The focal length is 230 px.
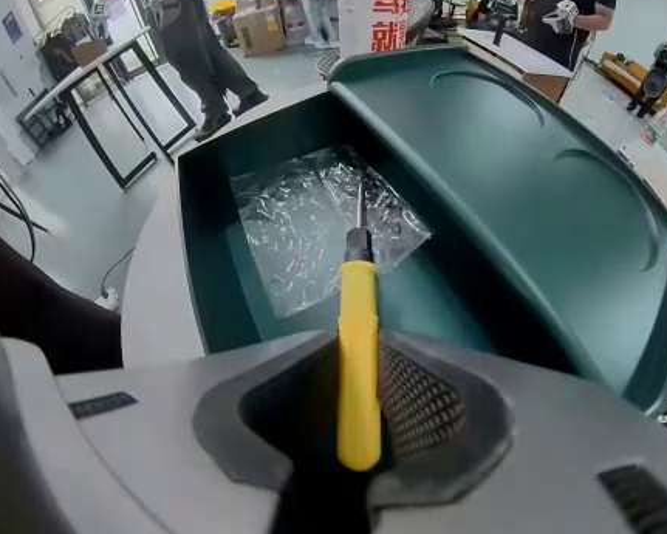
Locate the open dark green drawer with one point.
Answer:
(220, 245)

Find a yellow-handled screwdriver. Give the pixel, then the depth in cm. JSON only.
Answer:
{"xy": [358, 349], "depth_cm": 10.0}

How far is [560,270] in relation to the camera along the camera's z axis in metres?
0.070

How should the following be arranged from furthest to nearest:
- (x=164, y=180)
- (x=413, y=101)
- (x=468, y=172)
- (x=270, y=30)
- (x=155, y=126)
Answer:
(x=270, y=30), (x=155, y=126), (x=164, y=180), (x=413, y=101), (x=468, y=172)

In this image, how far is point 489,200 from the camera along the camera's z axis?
3.31 inches

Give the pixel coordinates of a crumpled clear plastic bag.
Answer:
(311, 215)

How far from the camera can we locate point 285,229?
16.1 cm

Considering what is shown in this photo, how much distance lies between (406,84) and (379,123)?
1.95 inches

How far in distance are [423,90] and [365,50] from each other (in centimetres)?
8.2

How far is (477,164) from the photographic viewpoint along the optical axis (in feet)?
0.299

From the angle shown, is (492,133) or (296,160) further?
(296,160)

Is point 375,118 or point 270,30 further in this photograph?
point 270,30

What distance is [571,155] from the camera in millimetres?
86

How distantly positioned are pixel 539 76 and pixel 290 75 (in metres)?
1.990

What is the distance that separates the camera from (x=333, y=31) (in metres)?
1.819

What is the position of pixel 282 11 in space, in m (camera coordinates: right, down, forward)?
(-0.722, -2.895, 1.718)

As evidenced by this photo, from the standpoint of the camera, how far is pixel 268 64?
1855 mm

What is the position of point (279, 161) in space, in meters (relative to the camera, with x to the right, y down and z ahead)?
(-0.044, -0.081, 0.170)

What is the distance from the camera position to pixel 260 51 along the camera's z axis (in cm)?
200.4

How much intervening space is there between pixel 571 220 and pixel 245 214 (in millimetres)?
201
